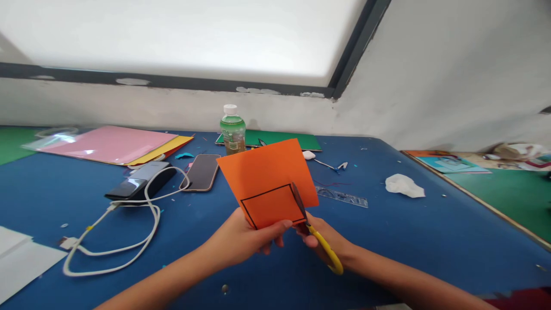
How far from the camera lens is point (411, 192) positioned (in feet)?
1.285

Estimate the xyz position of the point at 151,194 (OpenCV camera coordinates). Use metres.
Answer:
(-0.272, 0.118, 0.314)

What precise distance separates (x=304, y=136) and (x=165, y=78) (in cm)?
56.9

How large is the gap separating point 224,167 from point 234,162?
0.050 feet

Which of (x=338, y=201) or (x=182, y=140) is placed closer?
(x=338, y=201)

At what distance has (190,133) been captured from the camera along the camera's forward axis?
0.570 meters

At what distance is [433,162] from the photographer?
798 millimetres

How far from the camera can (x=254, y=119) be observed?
1.974 feet

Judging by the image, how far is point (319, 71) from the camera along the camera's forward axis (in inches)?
18.87

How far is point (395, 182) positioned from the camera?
40.6 centimetres

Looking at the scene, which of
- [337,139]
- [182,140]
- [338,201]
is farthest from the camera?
[337,139]

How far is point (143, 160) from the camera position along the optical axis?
39.6 cm

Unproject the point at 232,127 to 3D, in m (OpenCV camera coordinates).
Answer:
(-0.090, -0.092, 0.330)

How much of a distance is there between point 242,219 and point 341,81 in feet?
2.061

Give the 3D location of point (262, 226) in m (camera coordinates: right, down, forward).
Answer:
(-0.009, 0.122, 0.178)

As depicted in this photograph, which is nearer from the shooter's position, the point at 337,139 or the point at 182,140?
the point at 182,140

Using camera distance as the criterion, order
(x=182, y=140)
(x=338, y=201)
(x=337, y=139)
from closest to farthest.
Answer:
(x=338, y=201), (x=182, y=140), (x=337, y=139)

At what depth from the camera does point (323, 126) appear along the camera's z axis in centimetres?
64.1

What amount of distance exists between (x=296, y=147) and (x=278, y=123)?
1.566 feet

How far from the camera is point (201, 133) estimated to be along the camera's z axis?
1.900 ft

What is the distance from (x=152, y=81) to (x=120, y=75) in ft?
0.284

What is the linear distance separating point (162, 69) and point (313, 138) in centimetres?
61.5
